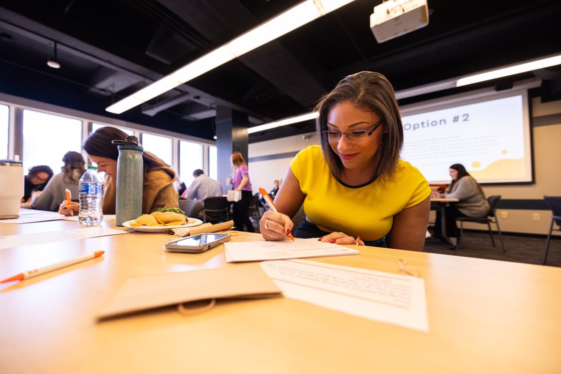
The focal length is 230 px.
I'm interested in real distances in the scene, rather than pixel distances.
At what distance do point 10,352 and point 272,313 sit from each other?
0.26 meters

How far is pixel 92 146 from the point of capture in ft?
4.84

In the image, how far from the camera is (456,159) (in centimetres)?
502

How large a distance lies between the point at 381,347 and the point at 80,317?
353 mm

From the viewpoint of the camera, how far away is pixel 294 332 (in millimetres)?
265

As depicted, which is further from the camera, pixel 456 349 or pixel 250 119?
pixel 250 119

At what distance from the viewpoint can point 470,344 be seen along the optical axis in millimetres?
244

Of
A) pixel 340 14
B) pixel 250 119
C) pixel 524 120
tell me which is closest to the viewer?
pixel 340 14

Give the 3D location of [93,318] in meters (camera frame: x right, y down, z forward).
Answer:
(-0.23, 0.16, 0.29)

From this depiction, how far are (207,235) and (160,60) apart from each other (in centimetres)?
451

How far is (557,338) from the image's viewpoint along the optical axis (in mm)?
257

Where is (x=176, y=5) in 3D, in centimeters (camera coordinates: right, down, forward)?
(-118, -207, 268)

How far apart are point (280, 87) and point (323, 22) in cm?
126

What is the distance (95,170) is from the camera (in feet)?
4.17

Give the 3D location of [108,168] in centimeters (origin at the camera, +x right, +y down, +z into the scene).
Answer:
(-116, -13, 158)

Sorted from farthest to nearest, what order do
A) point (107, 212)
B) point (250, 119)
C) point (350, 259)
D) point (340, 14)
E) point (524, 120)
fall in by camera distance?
point (250, 119), point (524, 120), point (340, 14), point (107, 212), point (350, 259)

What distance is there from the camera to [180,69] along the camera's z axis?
3506 mm

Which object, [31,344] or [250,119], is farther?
[250,119]

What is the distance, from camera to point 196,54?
3.97m

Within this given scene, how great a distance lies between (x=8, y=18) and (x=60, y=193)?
223cm

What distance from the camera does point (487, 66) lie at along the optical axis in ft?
13.0

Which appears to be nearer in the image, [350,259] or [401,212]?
[350,259]

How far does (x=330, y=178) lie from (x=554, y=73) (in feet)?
16.6
